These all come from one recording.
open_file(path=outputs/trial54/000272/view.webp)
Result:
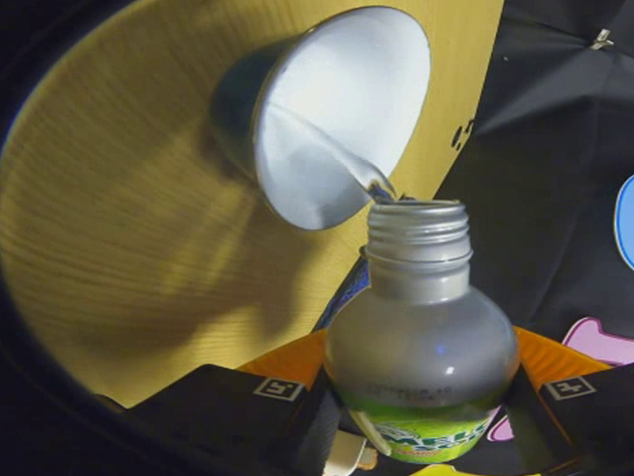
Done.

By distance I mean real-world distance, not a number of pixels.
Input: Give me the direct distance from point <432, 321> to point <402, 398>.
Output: 3.0 centimetres
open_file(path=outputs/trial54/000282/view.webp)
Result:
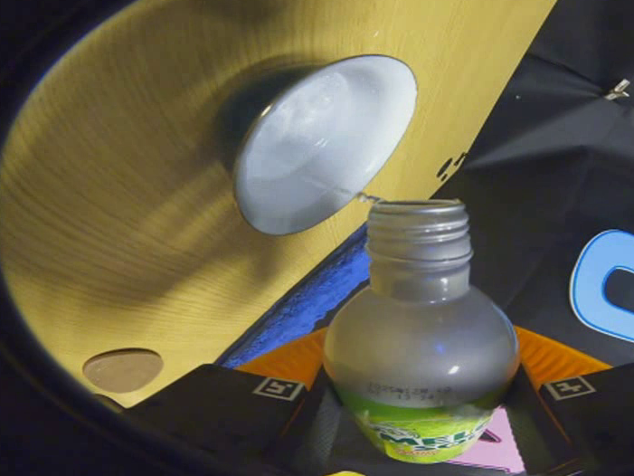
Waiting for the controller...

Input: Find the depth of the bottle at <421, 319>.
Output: 8.1 centimetres
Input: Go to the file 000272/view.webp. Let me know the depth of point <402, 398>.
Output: 7.7 centimetres
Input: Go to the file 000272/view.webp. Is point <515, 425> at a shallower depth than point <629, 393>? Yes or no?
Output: no
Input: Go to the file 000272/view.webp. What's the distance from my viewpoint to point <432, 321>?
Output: 8.0 centimetres
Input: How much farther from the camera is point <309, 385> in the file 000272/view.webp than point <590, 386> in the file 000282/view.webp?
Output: 4.3 centimetres
